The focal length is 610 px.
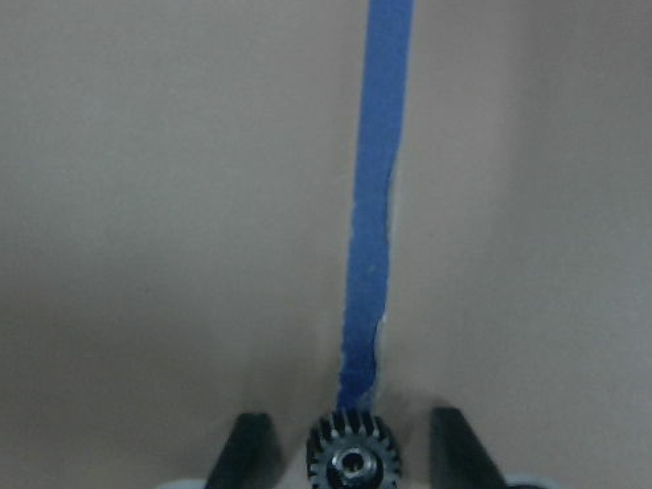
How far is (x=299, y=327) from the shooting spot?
0.151m

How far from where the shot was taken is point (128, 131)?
0.463 ft

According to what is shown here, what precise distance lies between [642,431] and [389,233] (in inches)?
3.29

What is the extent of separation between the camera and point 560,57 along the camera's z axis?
145 mm

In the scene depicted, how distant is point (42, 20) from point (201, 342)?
0.276 feet

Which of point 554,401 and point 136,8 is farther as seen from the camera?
point 554,401

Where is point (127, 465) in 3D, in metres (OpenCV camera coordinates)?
(-0.050, 0.056, 0.155)

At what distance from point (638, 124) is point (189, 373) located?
124 millimetres

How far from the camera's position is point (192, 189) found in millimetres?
144

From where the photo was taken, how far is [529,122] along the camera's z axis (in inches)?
5.78

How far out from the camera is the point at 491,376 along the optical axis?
0.157 m

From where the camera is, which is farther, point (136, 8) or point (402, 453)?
point (402, 453)

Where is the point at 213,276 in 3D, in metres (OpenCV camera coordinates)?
(-0.027, 0.008, 0.148)

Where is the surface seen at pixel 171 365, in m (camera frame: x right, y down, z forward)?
(-0.038, 0.030, 0.151)

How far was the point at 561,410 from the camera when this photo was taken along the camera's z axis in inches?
6.27

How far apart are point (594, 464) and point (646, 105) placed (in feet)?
0.299

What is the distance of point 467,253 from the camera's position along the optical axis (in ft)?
0.495

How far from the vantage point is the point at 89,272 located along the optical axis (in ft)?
0.479

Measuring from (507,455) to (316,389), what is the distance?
0.052 metres

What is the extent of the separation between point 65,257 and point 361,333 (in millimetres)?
74
